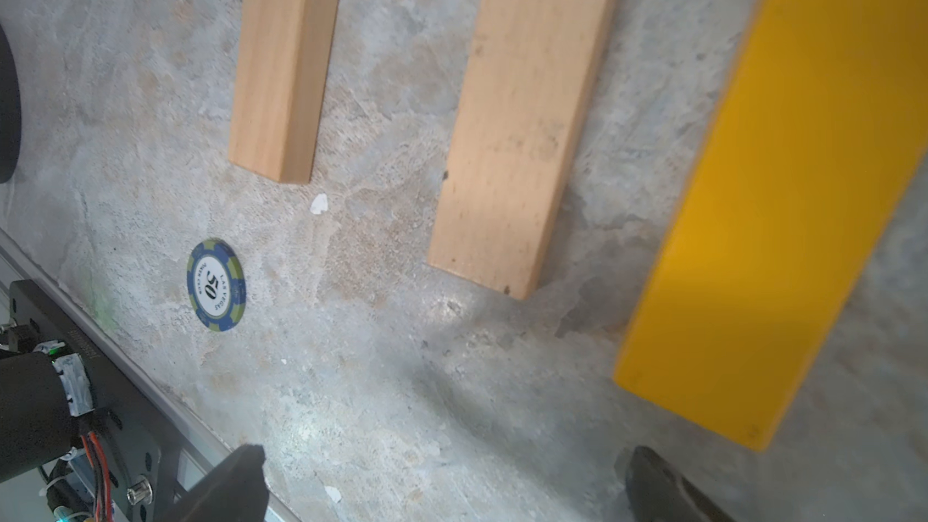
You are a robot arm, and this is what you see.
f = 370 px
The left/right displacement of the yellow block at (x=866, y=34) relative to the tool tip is 7 cm to the right.
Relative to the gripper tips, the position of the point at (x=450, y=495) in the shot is lower.
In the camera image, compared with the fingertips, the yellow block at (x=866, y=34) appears higher.
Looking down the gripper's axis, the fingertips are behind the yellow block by 1 cm.
